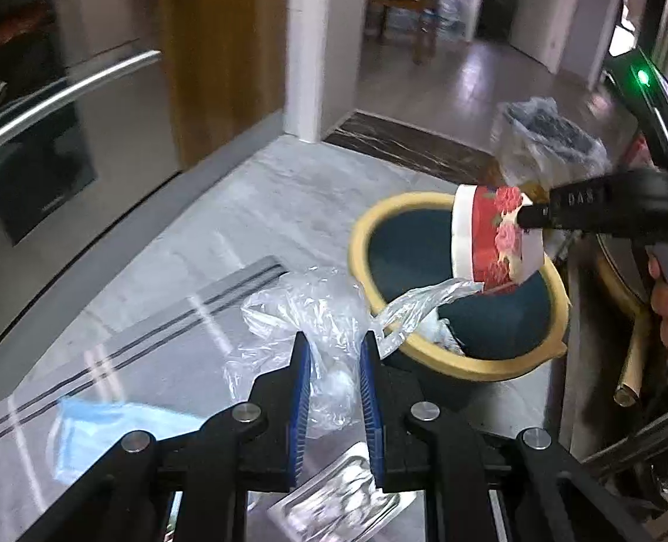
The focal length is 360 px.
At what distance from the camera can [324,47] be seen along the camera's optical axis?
2.721 feet

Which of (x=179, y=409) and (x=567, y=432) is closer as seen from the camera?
(x=179, y=409)

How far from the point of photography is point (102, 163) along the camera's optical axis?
50.9 centimetres

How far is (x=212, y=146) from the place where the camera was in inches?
30.61

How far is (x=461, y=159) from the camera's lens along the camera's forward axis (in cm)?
106.8

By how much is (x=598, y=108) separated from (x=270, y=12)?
2.666 meters

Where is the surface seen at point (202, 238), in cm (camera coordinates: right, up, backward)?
(-28.3, 6.9, -74.2)

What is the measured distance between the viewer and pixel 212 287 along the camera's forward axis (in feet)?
1.210

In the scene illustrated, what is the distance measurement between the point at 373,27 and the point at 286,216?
219.7cm

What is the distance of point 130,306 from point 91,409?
16.08 inches

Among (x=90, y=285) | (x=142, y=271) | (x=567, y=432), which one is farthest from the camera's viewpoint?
(x=142, y=271)

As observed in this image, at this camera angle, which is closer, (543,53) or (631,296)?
(631,296)

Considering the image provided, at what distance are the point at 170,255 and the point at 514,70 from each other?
2700mm

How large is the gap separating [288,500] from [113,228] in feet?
1.926

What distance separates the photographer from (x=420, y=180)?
37.55 inches

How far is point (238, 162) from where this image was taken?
909 millimetres

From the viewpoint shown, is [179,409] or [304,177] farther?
[304,177]

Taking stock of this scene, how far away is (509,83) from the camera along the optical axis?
1.877m

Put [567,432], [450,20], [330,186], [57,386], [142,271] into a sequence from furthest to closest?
1. [450,20]
2. [330,186]
3. [142,271]
4. [567,432]
5. [57,386]

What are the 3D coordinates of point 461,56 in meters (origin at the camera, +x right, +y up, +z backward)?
(0.926, 1.534, -2.151)

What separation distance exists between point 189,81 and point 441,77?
60.81 inches

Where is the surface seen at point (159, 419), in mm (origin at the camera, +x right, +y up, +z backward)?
(-145, -126, -260)

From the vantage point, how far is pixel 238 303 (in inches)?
14.16
